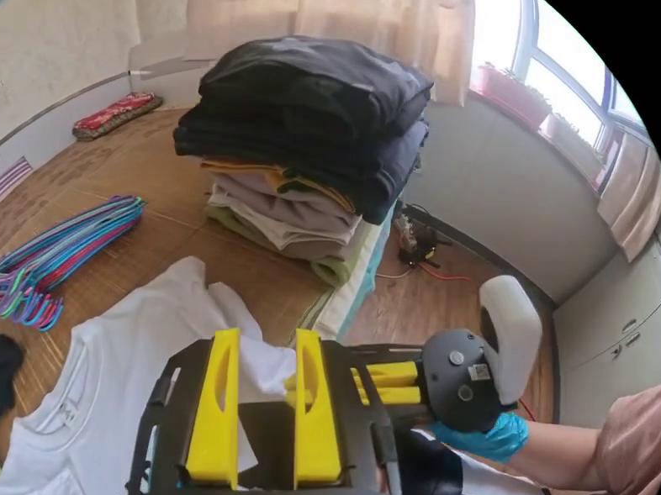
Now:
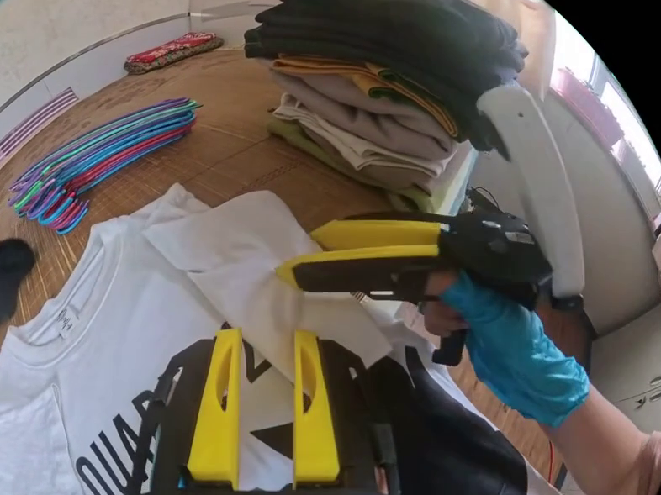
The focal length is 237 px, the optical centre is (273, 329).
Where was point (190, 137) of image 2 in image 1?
[140, 225]
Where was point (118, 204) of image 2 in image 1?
[90, 301]
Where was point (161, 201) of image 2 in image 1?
[127, 299]
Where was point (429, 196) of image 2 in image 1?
[342, 261]
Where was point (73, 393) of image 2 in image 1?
[87, 470]
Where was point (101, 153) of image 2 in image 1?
[66, 253]
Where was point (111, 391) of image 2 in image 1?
[119, 464]
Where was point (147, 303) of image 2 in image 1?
[133, 394]
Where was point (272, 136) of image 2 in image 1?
[210, 220]
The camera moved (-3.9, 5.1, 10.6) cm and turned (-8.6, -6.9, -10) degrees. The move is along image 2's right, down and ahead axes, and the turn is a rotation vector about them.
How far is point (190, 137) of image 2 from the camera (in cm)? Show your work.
In image 1: (140, 225)
Lens distortion: too large to triangulate
Depth by eye: about 47.9 cm
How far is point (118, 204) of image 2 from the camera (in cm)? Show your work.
In image 1: (90, 301)
Lens distortion: too large to triangulate
Depth by eye: about 39.4 cm
